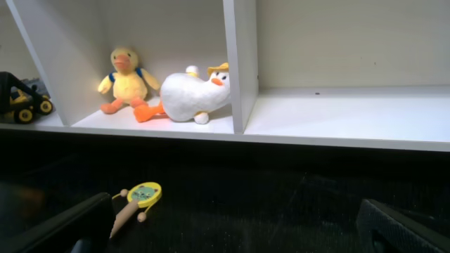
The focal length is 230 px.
Suppose the robot wants the rattle at (143,195) to leave its view as fast as possible. Should it rotate the camera right or left? right
Sweeping a ruler's edge bottom-to-top across the picture, which object does it meet first, the wooden handle at (131,207) or the yellow duck at (130,91)? the wooden handle
Would swinging the camera right bring the wooden handle at (131,207) closer to the middle of the image? no
